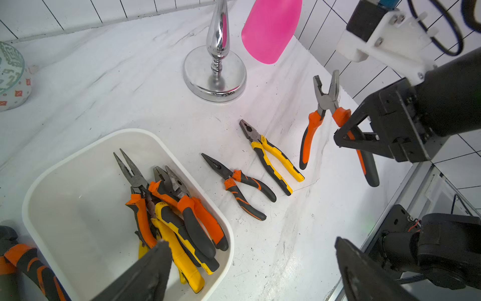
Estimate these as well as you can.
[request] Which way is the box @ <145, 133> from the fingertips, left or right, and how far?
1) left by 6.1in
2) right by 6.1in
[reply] 1
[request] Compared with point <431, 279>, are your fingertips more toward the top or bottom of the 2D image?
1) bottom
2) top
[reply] 2
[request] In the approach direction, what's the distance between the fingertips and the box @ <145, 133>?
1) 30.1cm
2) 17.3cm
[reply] 2
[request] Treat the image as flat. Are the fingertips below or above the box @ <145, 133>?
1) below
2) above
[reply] 1
